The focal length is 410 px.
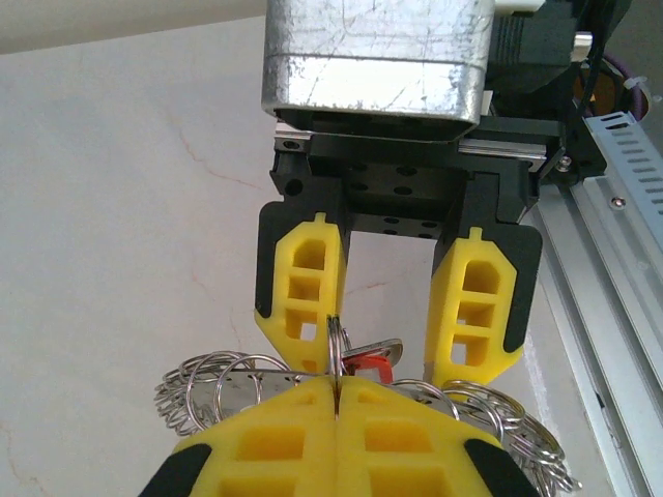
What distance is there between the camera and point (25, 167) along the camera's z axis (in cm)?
44.0

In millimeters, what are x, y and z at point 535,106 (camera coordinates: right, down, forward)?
(176, -123, 350)

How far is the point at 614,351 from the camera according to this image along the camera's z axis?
0.255 meters

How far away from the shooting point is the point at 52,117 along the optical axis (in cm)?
48.5

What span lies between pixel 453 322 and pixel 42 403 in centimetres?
30.6

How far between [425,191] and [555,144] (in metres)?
0.044

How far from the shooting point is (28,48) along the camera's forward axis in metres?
0.624

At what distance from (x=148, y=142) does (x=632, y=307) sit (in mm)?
455

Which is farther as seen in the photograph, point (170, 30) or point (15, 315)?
point (170, 30)

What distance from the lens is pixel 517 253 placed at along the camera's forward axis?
0.125m

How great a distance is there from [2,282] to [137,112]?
0.227 m

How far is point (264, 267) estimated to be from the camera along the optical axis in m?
0.136

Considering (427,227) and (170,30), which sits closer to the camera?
(427,227)

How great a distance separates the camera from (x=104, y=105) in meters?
0.484

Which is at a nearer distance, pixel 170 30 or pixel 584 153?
pixel 584 153

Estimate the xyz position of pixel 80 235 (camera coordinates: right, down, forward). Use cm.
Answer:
(-23.3, -1.1, 37.3)

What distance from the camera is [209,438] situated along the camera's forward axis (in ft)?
0.215

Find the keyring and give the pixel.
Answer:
(202, 388)

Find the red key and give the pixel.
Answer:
(371, 359)
